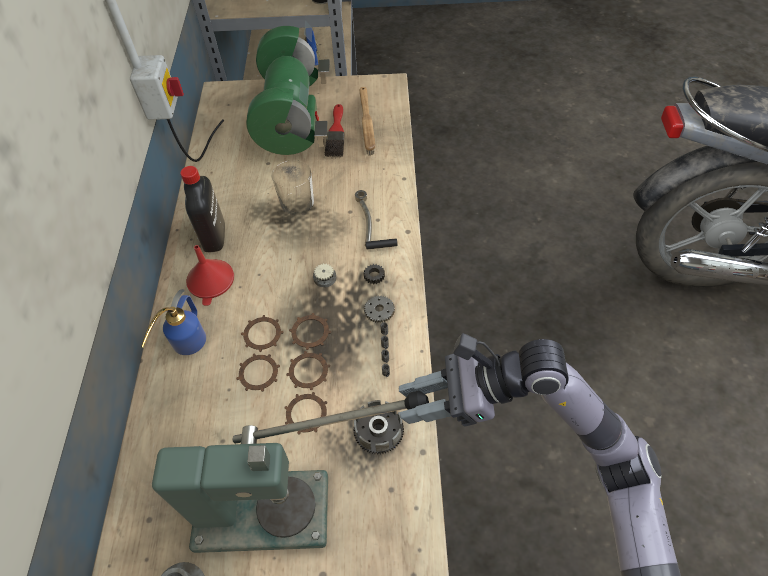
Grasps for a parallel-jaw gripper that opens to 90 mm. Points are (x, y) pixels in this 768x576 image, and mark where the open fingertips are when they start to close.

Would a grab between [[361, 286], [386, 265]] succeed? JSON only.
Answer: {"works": true}

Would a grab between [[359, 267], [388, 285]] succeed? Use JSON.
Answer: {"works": true}

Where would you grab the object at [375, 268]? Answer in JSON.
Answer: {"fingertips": [[358, 277], [389, 275]]}

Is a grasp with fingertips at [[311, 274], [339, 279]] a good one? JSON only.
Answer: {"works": true}

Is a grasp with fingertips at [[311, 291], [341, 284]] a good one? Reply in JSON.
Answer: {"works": false, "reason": "slips"}

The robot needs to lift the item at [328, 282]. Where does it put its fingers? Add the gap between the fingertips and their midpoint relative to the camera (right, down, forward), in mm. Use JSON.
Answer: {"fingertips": [[309, 281], [339, 275]], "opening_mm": 73, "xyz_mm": [-143, -23, 1473]}

